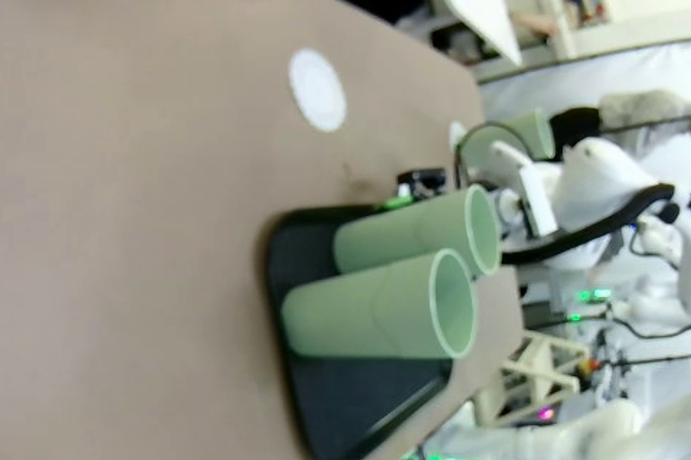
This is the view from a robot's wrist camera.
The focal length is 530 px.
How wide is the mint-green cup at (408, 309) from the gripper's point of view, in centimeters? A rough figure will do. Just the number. 7
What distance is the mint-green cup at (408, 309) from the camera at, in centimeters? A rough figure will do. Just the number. 39
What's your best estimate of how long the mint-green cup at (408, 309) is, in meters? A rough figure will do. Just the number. 0.17
